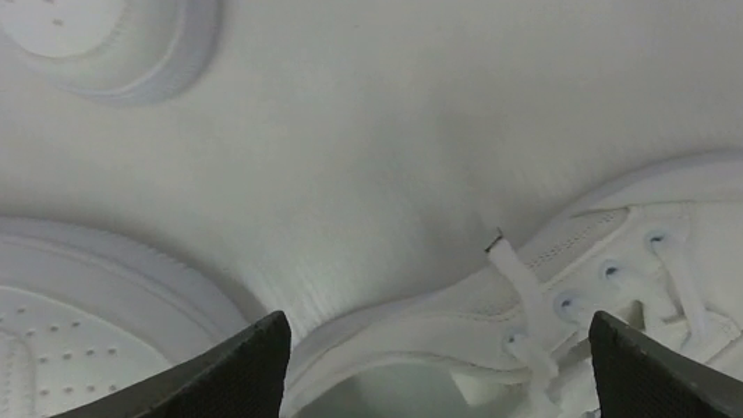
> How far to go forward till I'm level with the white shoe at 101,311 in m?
~0.036 m
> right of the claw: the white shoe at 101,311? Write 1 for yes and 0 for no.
0
